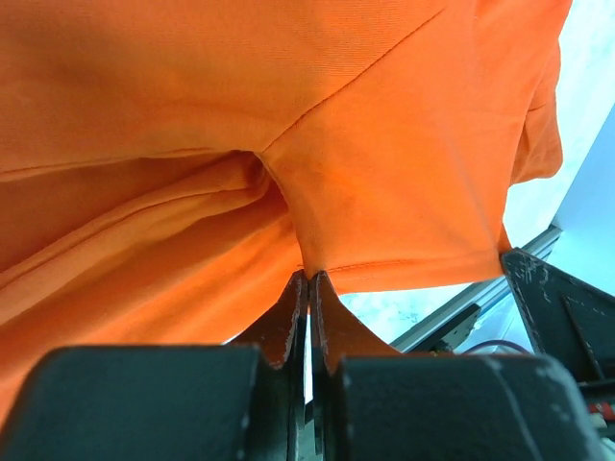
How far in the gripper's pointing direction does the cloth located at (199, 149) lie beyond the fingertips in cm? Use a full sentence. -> Measured along the approach axis, the fingertips are short of the cloth located at (199, 149) by 2.0 centimetres.
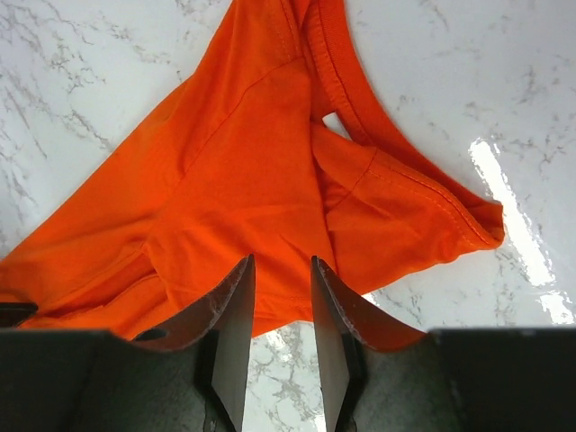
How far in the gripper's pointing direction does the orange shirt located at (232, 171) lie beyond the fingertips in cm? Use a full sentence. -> Measured along the approach axis, the fingertips are short of the orange shirt located at (232, 171) by 12.1 centimetres.
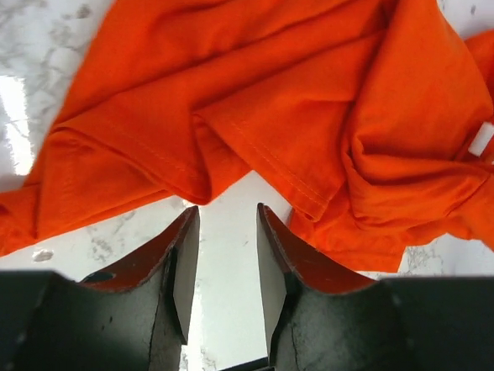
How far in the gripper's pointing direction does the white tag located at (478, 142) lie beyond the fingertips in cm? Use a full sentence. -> Measured along the approach axis, the fingertips are short of the white tag located at (478, 142) by 11.1 centimetres.
